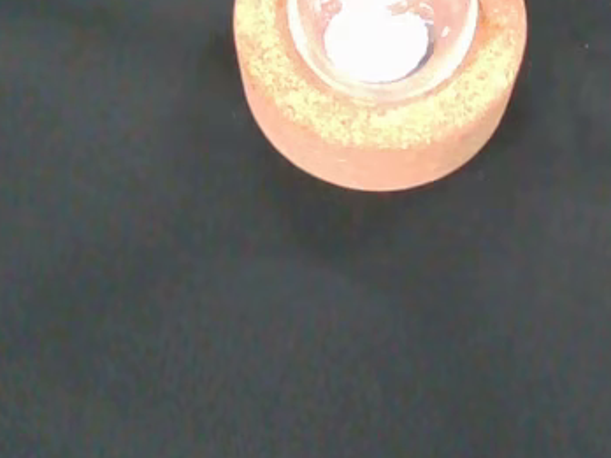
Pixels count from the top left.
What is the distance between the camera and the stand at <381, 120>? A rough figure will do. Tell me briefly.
Depth: 273 mm.
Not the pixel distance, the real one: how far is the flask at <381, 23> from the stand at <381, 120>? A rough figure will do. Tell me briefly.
That's roughly 25 mm.
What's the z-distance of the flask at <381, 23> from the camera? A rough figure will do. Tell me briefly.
Looks like 268 mm.
